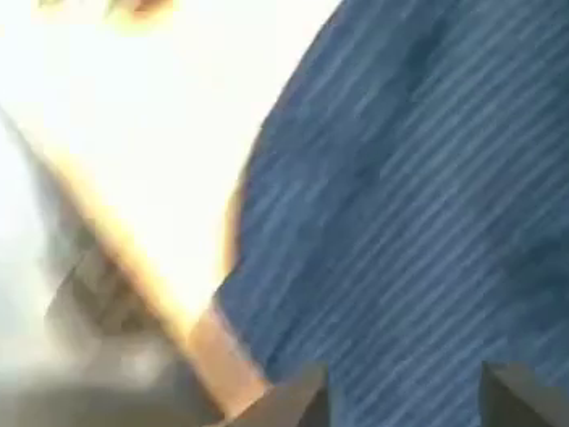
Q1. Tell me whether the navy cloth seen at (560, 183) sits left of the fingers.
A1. no

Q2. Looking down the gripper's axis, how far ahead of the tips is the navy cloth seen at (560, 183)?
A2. around 13.3 centimeters

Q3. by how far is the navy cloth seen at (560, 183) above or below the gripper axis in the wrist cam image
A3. 2.0 centimeters up

